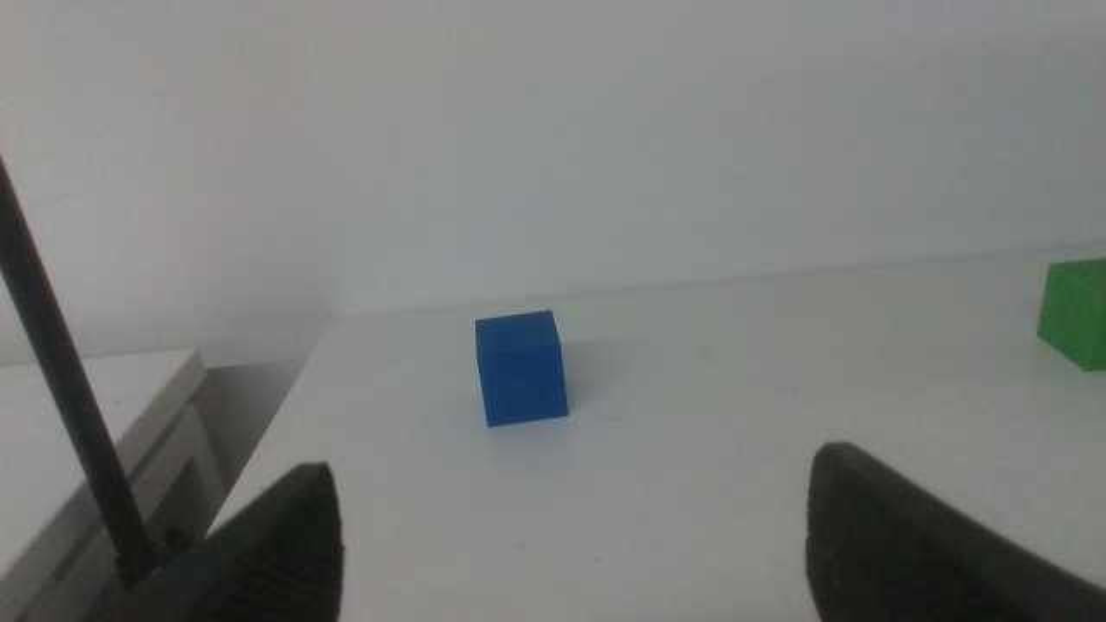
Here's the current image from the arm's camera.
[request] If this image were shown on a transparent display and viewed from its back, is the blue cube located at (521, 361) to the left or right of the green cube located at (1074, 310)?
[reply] right
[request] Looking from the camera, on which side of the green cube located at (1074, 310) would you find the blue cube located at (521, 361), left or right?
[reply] left
